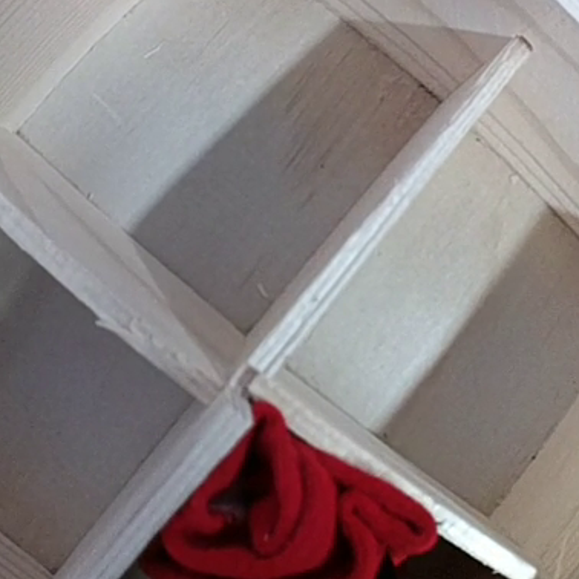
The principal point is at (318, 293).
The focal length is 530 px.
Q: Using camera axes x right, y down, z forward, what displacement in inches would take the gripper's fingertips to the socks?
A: (-0.3, -0.8, -0.9)
